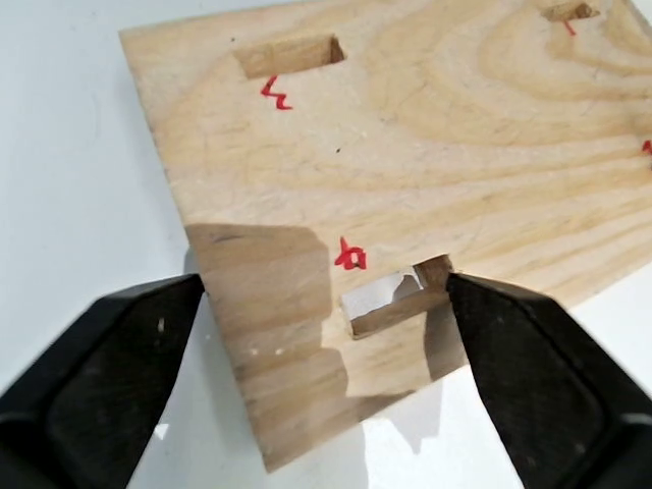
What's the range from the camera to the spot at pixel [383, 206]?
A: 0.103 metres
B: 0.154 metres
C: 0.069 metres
A

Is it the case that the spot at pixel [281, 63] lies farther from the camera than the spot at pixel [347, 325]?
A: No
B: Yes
B

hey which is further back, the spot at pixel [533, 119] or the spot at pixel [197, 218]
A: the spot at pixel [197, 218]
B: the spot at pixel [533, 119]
B

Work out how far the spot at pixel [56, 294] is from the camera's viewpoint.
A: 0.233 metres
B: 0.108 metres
B

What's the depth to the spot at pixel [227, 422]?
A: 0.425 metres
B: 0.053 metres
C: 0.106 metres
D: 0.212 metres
C

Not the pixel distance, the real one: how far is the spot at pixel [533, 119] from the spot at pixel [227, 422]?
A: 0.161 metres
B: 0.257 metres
A

